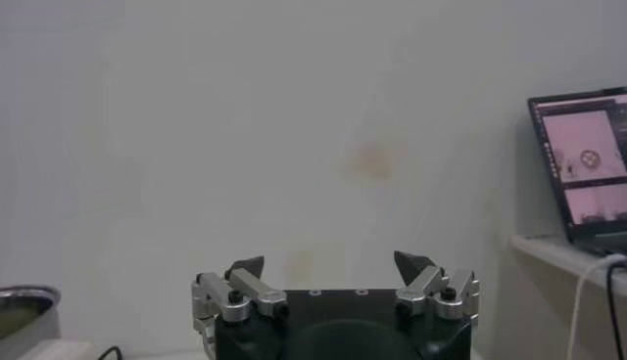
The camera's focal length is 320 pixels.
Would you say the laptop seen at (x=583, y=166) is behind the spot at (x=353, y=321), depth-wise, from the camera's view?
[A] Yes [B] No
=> [A] Yes
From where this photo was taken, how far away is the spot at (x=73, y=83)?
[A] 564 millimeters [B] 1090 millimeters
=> [A] 564 millimeters
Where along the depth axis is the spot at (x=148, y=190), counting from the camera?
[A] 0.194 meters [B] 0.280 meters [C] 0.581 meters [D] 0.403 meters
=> [C] 0.581 meters
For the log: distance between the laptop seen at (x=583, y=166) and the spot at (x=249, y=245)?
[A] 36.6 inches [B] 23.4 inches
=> [B] 23.4 inches
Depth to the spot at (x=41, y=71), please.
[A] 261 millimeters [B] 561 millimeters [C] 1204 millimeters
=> [B] 561 millimeters
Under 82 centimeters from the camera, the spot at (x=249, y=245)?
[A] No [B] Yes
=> [B] Yes
